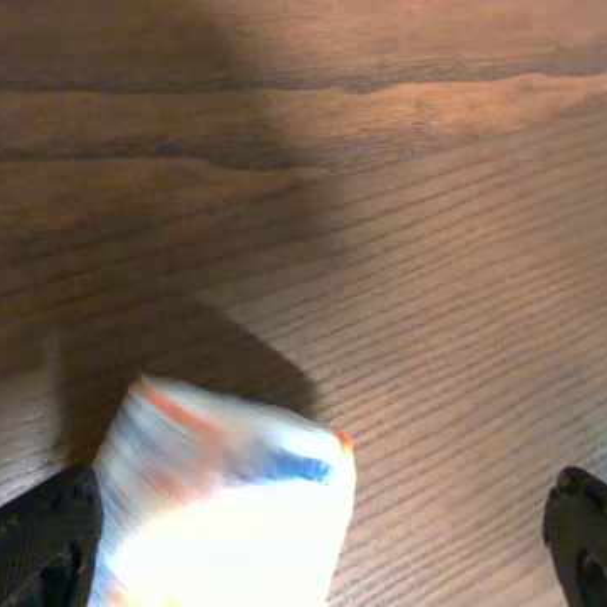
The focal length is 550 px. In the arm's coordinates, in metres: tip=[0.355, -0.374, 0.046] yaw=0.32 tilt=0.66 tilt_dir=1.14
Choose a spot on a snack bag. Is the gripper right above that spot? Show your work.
Snack bag: at (225, 474)
Going straight down, the gripper lands at: (289, 479)
Gap right in the picture ≈ -0.012 m
Gap up in the picture ≈ 0.002 m
Picture right, in the arm's axes = (cos(yaw), sin(yaw)) = (cos(0.32), sin(0.32)) = (0.949, 0.315)
Picture up, in the arm's axes = (-sin(yaw), cos(yaw)) = (-0.315, 0.949)
Move = gap right * picture right + gap up * picture up = -0.012 * (0.949, 0.315) + 0.002 * (-0.315, 0.949) = (-0.012, -0.002) m
New position = tip + move = (0.355, -0.374) + (-0.012, -0.002) = (0.343, -0.376) m
Distance to move = sqrt((-0.012)^2 + (-0.002)^2) = 0.012 m
Lined up (within 0.02 m)? 0.012 < 0.02, so yes
